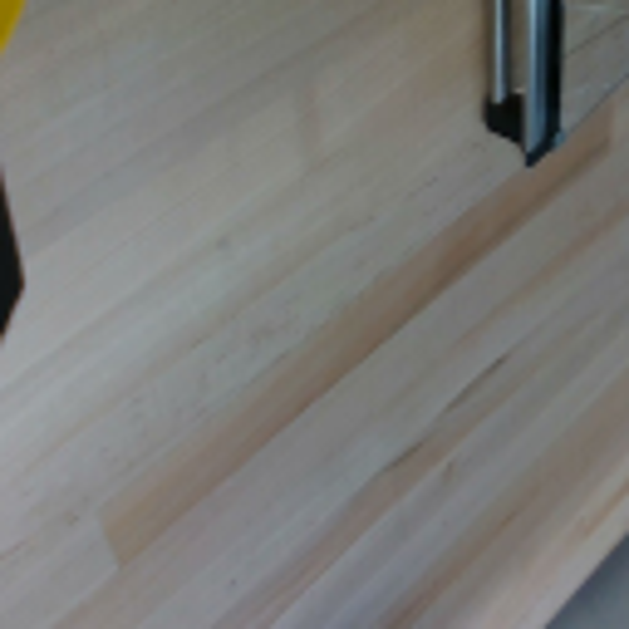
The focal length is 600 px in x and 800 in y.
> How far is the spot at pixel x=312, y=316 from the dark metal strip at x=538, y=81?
about 0.153 meters
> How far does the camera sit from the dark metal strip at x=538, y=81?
about 0.326 meters
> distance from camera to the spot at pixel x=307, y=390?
about 0.352 meters
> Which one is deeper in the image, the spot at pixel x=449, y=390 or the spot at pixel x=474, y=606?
the spot at pixel x=474, y=606
